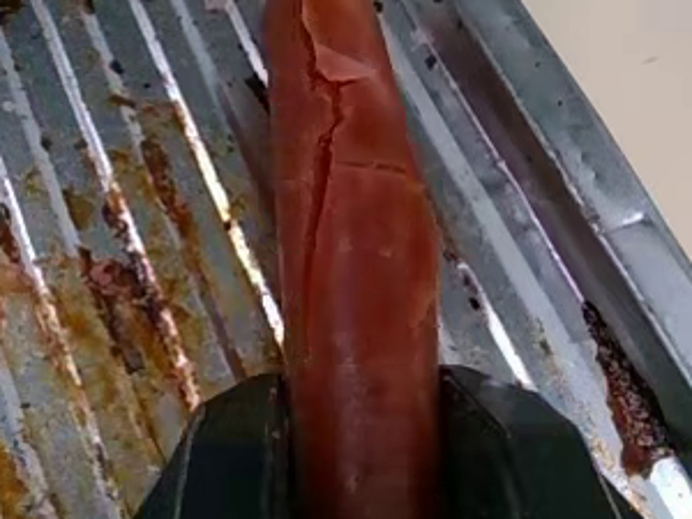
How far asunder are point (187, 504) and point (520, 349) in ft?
0.199

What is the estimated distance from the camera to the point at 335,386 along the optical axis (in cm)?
8.9

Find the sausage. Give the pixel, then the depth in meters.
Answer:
(354,400), 0.088 meters

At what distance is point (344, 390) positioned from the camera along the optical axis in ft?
0.291

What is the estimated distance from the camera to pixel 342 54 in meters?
0.111

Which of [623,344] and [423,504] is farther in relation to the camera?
[623,344]

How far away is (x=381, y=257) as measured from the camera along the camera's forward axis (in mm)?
94

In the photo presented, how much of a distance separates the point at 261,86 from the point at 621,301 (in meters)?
0.058

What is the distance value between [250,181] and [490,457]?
6.2 centimetres

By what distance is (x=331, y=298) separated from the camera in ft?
0.303

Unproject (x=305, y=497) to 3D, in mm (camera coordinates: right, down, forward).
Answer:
(-4, 24, 89)

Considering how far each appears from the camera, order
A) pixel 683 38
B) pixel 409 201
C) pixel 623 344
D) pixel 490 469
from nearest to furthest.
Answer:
pixel 490 469 → pixel 409 201 → pixel 623 344 → pixel 683 38

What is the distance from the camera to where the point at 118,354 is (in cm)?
11.3

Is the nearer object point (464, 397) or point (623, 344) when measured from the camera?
point (464, 397)

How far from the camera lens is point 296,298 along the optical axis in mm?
96

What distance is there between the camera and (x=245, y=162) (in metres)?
0.127

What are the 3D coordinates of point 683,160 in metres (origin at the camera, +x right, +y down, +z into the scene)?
(0.049, -0.014, 0.137)

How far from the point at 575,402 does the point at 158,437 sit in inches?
2.08
